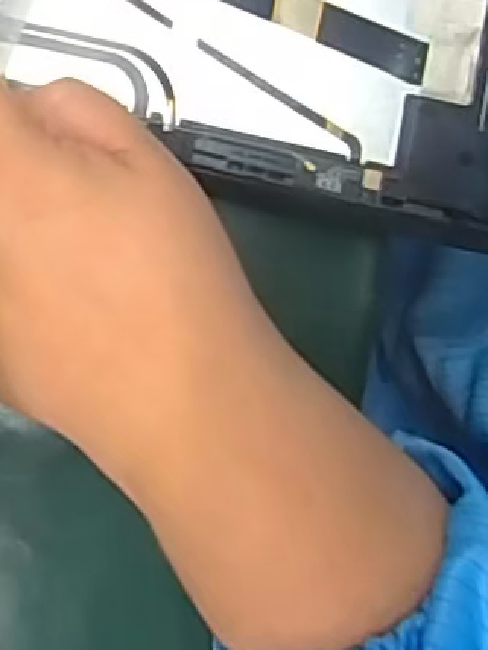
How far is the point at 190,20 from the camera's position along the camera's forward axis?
255 mm

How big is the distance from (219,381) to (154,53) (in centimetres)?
10.2

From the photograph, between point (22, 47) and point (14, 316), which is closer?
point (14, 316)

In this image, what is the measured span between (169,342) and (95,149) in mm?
53

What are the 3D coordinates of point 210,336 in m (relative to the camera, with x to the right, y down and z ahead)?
(-0.008, 0.002, 0.215)

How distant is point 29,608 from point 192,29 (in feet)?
0.58

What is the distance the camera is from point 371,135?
259mm

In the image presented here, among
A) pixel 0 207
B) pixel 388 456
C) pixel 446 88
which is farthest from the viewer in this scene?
pixel 446 88

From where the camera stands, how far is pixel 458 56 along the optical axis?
0.861 feet

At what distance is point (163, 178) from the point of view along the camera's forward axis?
0.727 ft

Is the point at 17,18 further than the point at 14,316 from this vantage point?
Yes

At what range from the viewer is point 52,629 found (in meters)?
0.27

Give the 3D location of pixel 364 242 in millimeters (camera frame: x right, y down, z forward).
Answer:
(38, -27, 287)

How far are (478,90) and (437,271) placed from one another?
75mm

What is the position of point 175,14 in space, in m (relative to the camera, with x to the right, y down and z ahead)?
(-0.020, -0.093, 0.256)

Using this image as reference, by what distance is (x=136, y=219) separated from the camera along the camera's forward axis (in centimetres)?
21.3

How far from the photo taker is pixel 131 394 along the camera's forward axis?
217mm

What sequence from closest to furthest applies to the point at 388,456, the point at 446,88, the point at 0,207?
the point at 0,207
the point at 388,456
the point at 446,88

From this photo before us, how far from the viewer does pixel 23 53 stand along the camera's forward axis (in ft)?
0.82

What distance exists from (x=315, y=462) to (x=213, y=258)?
5.3cm

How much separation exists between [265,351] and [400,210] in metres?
0.07

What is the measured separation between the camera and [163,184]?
0.22 meters

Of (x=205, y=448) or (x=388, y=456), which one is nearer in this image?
(x=205, y=448)
